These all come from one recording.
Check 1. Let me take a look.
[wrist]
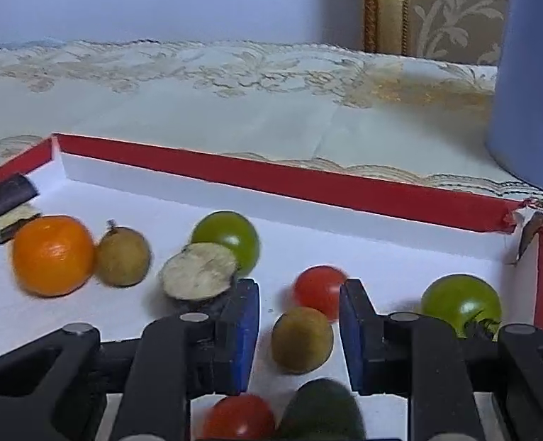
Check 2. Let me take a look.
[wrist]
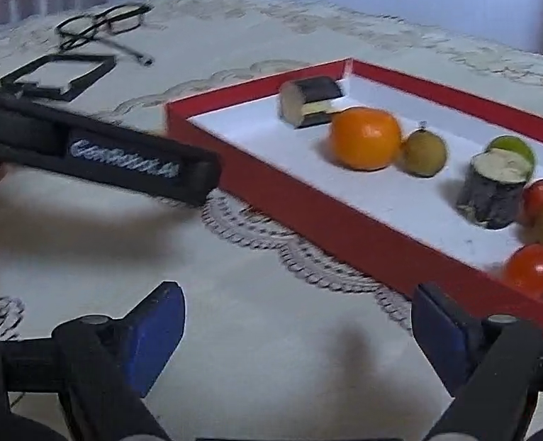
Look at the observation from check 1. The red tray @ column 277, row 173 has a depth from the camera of 29.4 cm.
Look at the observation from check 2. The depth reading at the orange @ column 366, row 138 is 30.4 cm.
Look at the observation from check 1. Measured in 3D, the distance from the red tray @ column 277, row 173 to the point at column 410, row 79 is 28.5 cm.
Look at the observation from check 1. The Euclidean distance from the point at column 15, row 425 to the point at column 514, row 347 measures 7.7 cm.
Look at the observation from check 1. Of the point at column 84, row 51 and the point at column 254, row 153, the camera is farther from the point at column 84, row 51.
